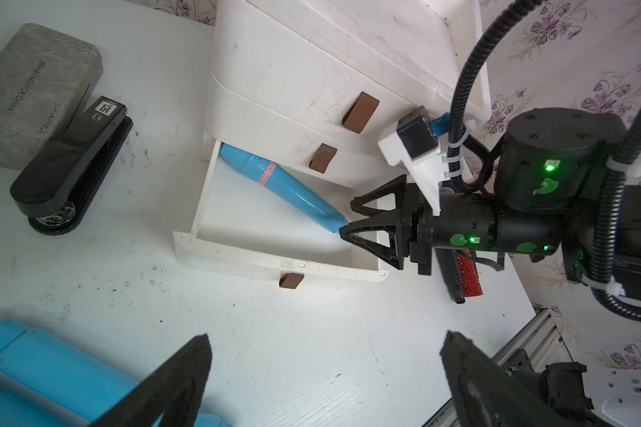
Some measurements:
| claw alignment to the grey case at (46, 68) | left: 12 in / up: 4 in |
| TCP to the grey case at (46, 68) along tool axis | 9 in |
| lateral correction for the black stapler at (53, 189) | left: 10 in |
| the black stapler at (53, 189) approach depth from the gripper tips | 5 in |
